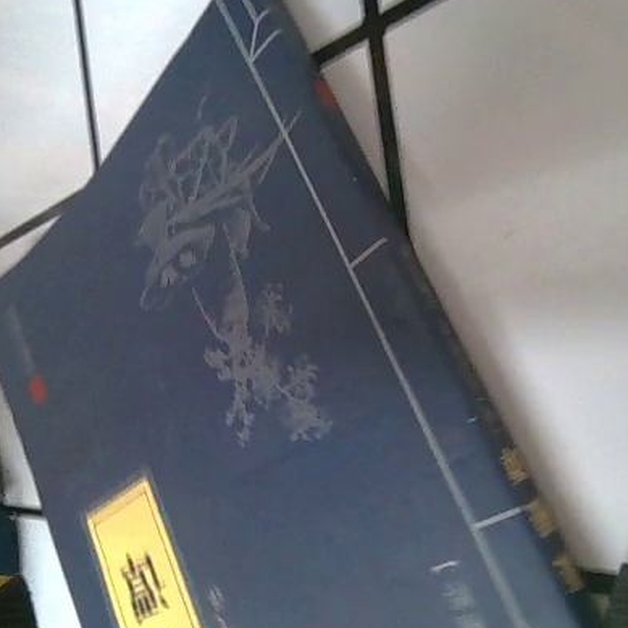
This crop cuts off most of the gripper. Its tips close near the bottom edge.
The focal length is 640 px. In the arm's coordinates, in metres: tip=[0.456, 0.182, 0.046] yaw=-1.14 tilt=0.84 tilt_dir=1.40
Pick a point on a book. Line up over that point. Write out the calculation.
Book: pixel (323, 494)
Where the gripper would land: (409, 566)
Offset right in the image ≈ -0.018 m
Offset up in the image ≈ 0.011 m
Image right, in the arm's axes = (cos(yaw), sin(yaw)) = (cos(-1.14), sin(-1.14)) = (0.418, -0.909)
Image up, in the arm's axes = (-sin(yaw), cos(yaw)) = (0.909, 0.418)
Move = offset right * image right + offset up * image up = -0.018 * (0.418, -0.909) + 0.011 * (0.909, 0.418) = (0.002, 0.021) m
Goal = tip + move = (0.456, 0.182) + (0.002, 0.021) = (0.458, 0.203) m
Distance to move = sqrt(0.002^2 + 0.021^2) = 0.021 m
Lined up before moving (within 0.02 m)? 0.021 >= 0.02, so no
